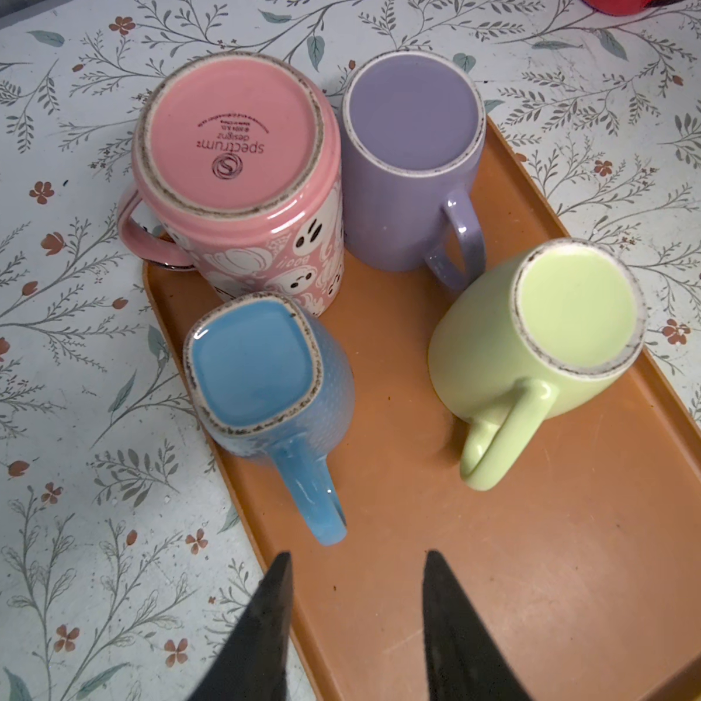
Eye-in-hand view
- If the column index for the pink mug at (232, 138) were accidentally copied from the green mug at (573, 305), would it be too large or too small, with columns numbered left to right?
= too large
- Which edge should a side-to-side scan start from, left or right, if the purple mug at (407, 121) is meant to come ahead of the green mug at (573, 305)?
= left
- Which way should the wrist shift in the image, right or left, to go from hovering above the purple mug at (407, 121) to hovering above the pink mug at (232, 138)?
= left
- Panning which way, right or left, would be a mistake if you want the orange tray at (553, 576) centred in the shot?
= left
